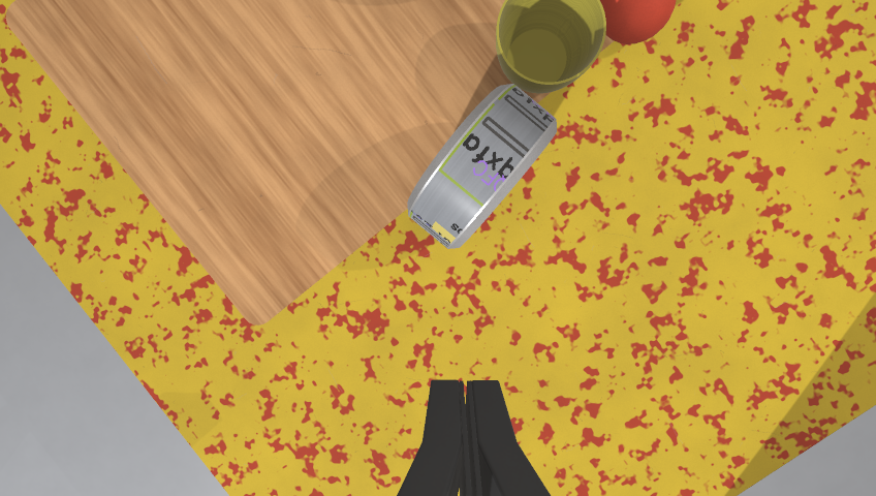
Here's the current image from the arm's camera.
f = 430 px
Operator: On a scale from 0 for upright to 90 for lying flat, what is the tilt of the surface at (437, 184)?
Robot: 60°.
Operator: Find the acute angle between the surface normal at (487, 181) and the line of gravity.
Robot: 10°.
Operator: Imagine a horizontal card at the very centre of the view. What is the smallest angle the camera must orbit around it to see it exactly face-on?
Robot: 5°.
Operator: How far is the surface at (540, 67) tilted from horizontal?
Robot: 0°.
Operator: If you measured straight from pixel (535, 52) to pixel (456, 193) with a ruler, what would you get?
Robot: 13 cm.
